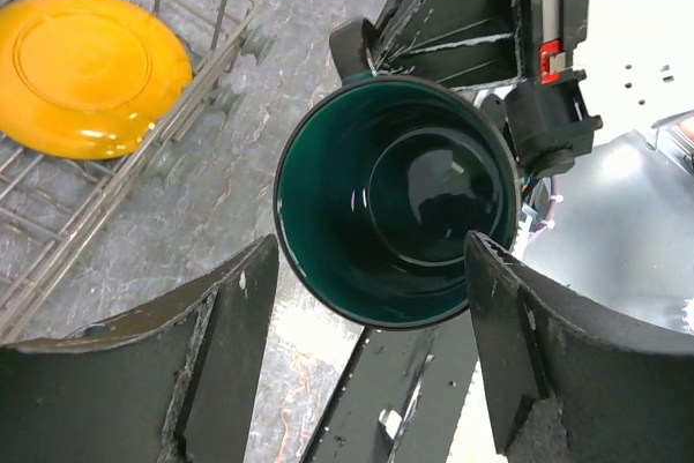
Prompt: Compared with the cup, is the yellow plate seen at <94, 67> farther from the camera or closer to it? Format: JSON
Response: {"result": "farther"}

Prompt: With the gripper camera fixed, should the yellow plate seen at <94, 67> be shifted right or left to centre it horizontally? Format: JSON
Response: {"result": "right"}

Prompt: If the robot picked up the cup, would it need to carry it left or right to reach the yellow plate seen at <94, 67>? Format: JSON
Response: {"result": "left"}

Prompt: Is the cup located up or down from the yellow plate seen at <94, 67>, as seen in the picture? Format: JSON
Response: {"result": "down"}

